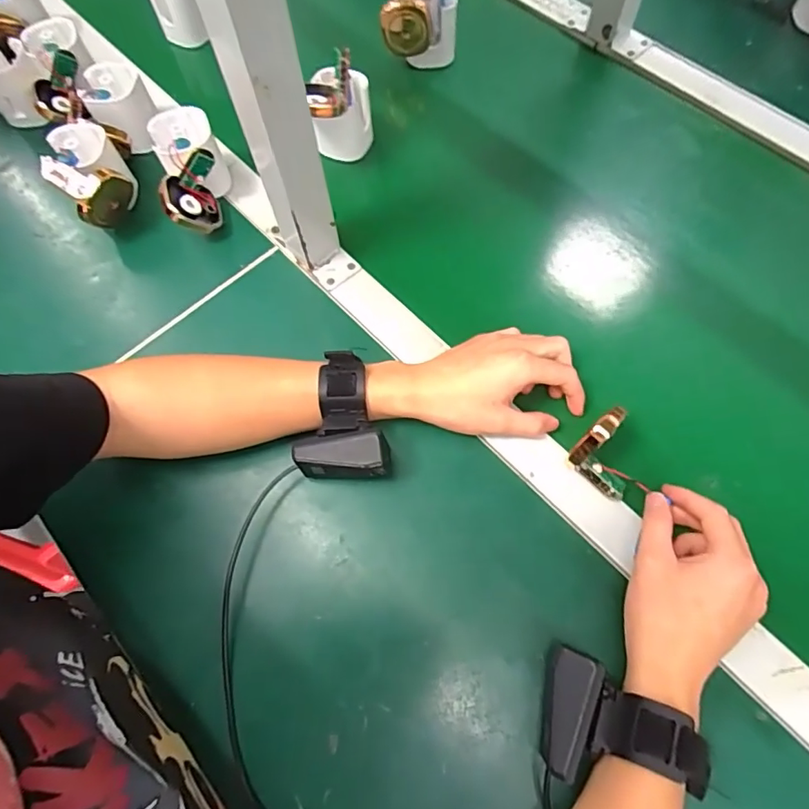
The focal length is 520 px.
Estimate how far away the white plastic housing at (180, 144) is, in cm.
50.3
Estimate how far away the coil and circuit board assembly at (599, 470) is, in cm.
38.4
